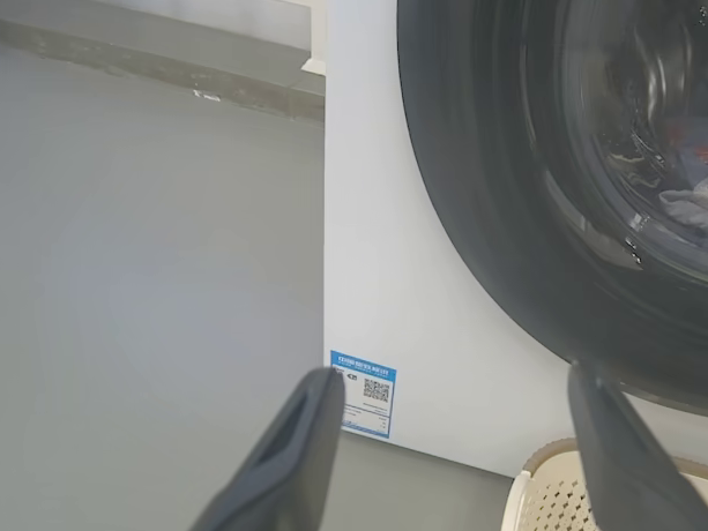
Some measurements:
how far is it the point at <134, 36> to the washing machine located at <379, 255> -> 1.025 m
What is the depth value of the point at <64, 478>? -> 0.577 m
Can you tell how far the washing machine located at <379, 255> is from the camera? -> 0.456 m
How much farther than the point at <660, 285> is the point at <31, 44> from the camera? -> 0.990 m
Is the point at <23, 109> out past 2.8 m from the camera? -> no
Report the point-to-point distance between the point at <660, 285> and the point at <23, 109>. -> 1.233 m
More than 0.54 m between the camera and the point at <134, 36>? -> yes
